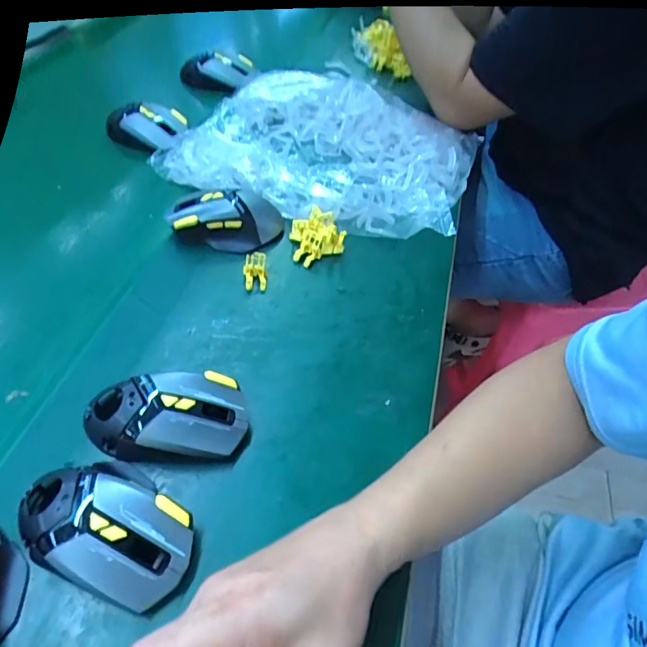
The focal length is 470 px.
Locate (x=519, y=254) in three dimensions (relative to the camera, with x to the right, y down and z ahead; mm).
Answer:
(303, -107, 731)

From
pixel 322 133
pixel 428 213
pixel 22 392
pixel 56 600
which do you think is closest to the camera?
pixel 56 600

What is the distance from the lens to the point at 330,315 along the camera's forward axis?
45.5 centimetres

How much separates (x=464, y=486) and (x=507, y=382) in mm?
91

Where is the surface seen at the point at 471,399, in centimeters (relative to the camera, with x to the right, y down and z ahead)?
(11.2, 5.7, 35.7)

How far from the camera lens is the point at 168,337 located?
0.423m

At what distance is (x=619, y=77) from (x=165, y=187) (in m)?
0.543

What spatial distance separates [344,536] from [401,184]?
17.08 inches

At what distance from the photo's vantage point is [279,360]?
419 mm

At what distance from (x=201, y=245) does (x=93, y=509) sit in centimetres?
28.4

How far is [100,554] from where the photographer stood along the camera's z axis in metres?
0.281

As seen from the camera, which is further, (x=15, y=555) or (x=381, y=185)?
(x=381, y=185)

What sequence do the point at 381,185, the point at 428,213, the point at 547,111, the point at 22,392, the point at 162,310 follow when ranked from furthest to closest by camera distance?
the point at 547,111 > the point at 381,185 > the point at 428,213 > the point at 162,310 > the point at 22,392

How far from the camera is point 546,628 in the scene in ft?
1.220

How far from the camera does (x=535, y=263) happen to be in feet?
2.413

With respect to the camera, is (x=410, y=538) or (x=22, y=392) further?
(x=22, y=392)

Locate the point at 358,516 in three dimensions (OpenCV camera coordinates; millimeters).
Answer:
(22, 117, 286)

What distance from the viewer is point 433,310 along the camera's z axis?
46.7 cm

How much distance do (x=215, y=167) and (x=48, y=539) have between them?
0.424 m

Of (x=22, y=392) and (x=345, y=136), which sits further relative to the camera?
(x=345, y=136)

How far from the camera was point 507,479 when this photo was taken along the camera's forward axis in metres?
0.324

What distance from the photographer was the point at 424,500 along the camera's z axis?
0.299 metres
